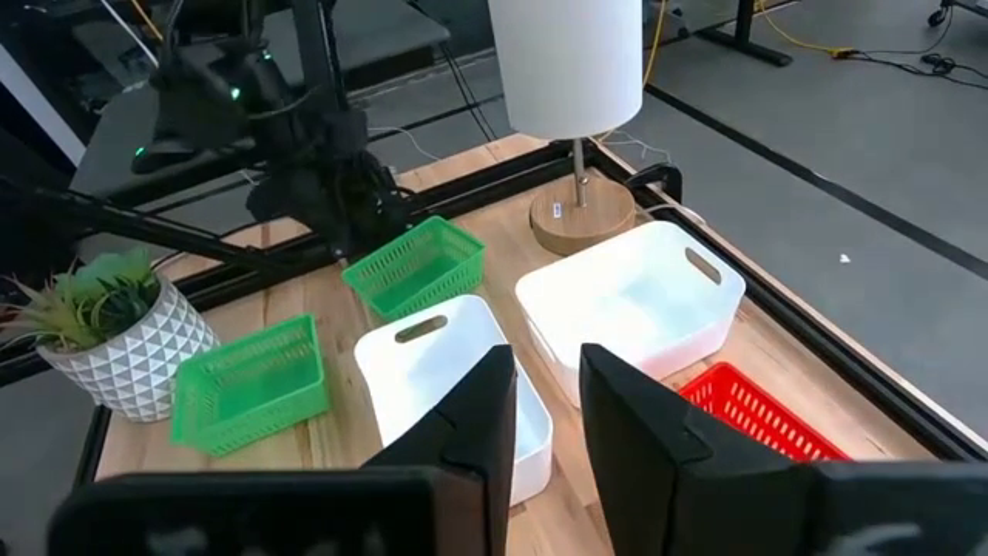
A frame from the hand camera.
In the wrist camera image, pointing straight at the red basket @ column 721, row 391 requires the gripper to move down.
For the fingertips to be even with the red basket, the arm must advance 29.0 cm.
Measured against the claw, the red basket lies right.
